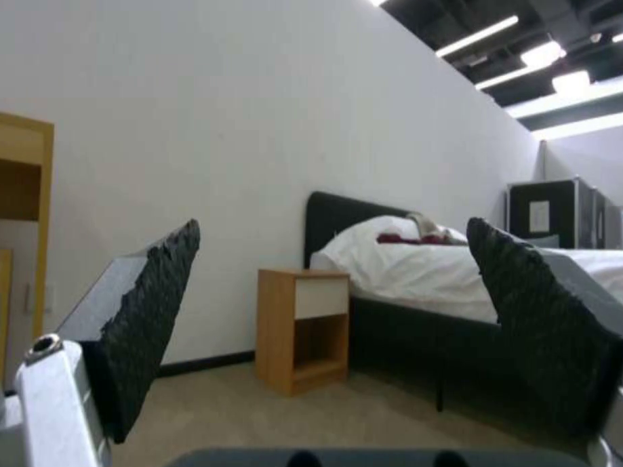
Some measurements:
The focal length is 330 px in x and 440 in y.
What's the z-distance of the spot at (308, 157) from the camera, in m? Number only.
2.13
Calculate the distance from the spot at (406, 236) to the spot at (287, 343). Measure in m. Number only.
0.89
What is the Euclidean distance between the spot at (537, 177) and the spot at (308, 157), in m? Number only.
3.80
